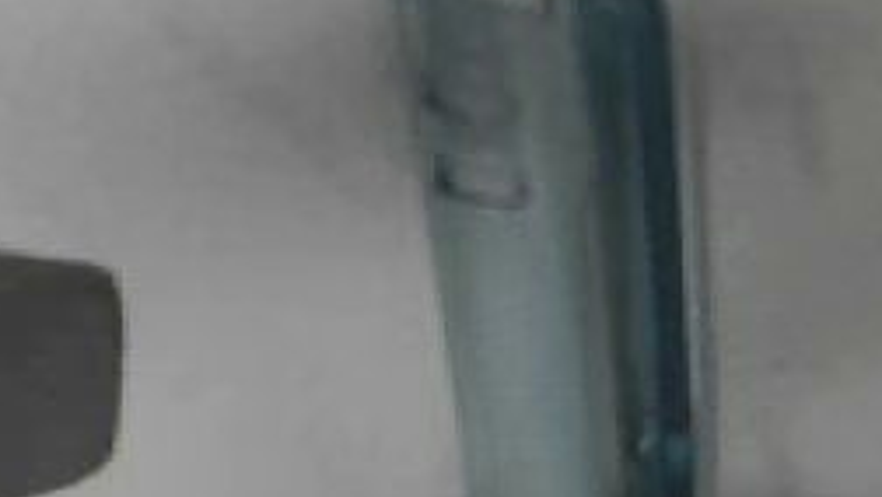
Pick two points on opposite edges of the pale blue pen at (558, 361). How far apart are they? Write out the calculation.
True size ≈ 1.6 cm
Endpoints: (454, 376), (700, 342)
Size in pixels = √((700 - 454)² + (376 - 342)²) = 248 px
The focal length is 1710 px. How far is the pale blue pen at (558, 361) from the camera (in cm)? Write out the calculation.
Depth = focal length · true size / size in pixels = 1710 · 1.6 / 248 = 11.0 cm
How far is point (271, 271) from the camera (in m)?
0.109
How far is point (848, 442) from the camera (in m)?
0.112
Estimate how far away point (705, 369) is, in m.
0.111
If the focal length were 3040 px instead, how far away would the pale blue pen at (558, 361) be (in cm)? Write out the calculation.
Depth = focal length · true size / size in pixels = 3040 · 1.6 / 248 = 19.6 cm
